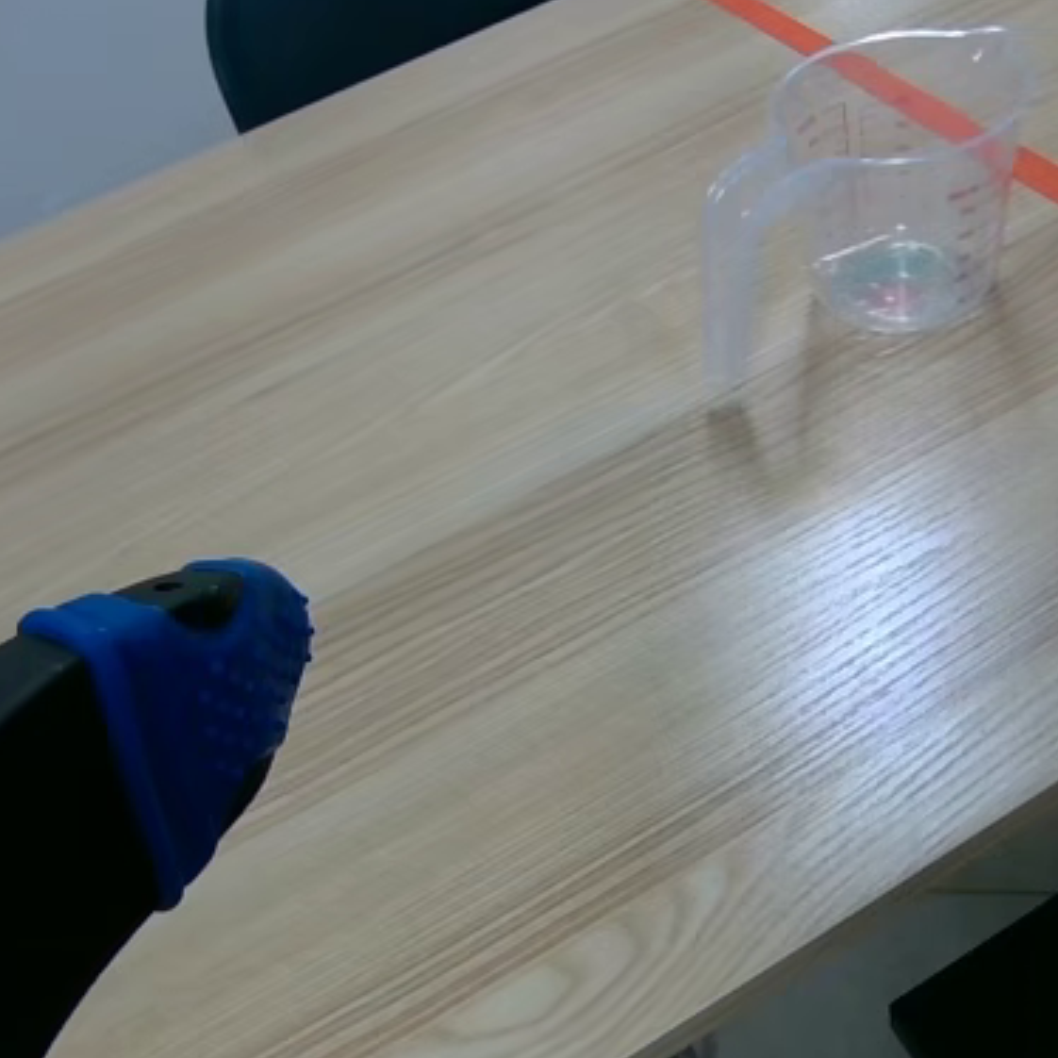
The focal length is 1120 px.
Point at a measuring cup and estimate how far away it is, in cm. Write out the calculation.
Pixel: (886, 247)
Opposite edges: (704, 239), (1014, 150)
Size in the image = √((1014 − 704)² + (239 − 150)²) = 323 px
Real size ≈ 11.2 cm
Depth = focal length × real size ÷ size in the image = 1120 × 11.2 ÷ 323 = 38.8 cm
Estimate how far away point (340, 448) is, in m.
0.460
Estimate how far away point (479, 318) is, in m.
0.499
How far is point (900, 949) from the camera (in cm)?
100.0
